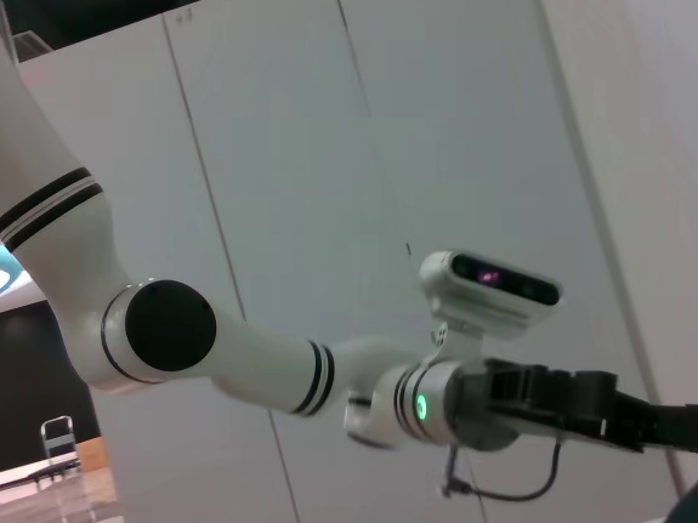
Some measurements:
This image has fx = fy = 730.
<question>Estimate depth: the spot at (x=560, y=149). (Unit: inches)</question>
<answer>57.6 in</answer>
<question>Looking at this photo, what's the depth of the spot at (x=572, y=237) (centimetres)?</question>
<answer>149.4 cm</answer>
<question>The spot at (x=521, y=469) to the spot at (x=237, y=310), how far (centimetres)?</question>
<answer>69.9 cm</answer>
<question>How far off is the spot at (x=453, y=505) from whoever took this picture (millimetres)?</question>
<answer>1610 mm</answer>
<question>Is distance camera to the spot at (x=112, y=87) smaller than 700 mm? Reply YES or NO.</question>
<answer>NO</answer>
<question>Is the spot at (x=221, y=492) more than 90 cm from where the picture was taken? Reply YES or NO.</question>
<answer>YES</answer>
